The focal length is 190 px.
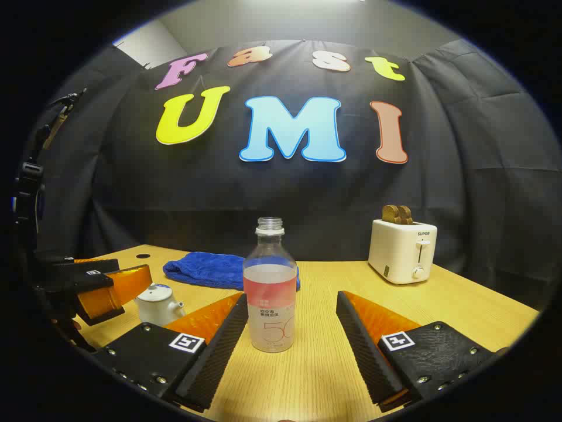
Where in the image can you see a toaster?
(402, 250)

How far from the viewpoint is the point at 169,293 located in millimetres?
213

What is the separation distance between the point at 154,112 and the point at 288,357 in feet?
3.640

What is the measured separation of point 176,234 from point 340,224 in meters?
0.630

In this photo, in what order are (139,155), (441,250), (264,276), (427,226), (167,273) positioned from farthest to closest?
(139,155) → (441,250) → (167,273) → (427,226) → (264,276)

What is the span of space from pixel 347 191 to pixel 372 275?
31.5 centimetres

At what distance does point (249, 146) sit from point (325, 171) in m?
0.282

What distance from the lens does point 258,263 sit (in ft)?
0.577

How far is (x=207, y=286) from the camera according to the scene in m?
0.383

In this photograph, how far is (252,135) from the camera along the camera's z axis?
611mm

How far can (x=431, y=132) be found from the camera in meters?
0.540

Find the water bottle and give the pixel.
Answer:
(270,296)

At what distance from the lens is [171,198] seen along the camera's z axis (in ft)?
2.153

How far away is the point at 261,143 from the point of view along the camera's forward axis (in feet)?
2.001

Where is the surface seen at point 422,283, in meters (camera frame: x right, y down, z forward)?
(0.362, 0.211, 0.345)

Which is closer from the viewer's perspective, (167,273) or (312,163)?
(167,273)

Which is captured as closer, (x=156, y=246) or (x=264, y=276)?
(x=264, y=276)

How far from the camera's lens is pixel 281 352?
18.3cm

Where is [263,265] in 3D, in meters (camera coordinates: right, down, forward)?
(-0.018, 0.060, 0.174)

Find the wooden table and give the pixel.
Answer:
[459,305]
